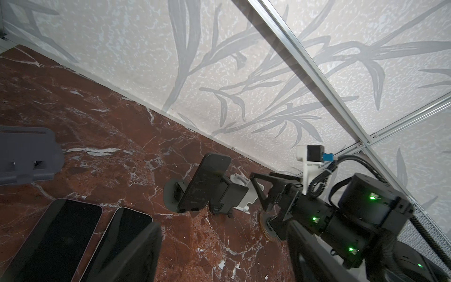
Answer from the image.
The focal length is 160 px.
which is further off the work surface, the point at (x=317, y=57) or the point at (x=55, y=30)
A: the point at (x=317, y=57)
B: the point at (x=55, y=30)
A: the point at (x=317, y=57)
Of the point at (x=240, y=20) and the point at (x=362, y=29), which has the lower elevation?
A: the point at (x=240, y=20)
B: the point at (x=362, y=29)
A: the point at (x=240, y=20)
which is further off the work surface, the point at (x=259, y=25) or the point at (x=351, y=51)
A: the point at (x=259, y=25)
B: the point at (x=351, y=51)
B: the point at (x=351, y=51)
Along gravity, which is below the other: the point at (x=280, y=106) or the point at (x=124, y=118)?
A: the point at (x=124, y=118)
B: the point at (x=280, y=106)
A: the point at (x=124, y=118)
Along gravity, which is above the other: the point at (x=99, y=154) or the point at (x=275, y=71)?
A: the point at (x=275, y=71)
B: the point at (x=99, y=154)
A: the point at (x=275, y=71)
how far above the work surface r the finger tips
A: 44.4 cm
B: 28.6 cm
B: 28.6 cm
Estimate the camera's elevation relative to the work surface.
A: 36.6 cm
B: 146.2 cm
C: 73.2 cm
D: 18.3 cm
A: 36.6 cm
